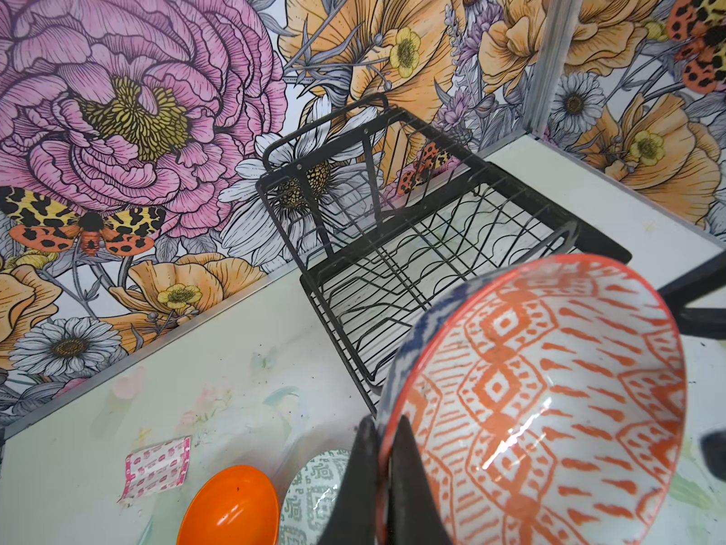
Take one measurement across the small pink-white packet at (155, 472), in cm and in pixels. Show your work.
True size ≈ 6.1 cm
Opposite edges: (148, 447), (161, 492)
Apparent size = √((161 − 148)² + (492 − 447)²) = 47 px
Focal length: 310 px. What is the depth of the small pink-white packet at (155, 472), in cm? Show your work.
Depth = focal length × true size / apparent size = 310 × 6.1 / 47 = 40.2 cm
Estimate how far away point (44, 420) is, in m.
0.487
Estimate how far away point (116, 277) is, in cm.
46.3
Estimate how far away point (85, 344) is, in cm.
50.5
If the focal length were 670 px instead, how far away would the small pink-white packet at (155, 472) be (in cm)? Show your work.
Depth = focal length × true size / apparent size = 670 × 6.1 / 47 = 87.0 cm
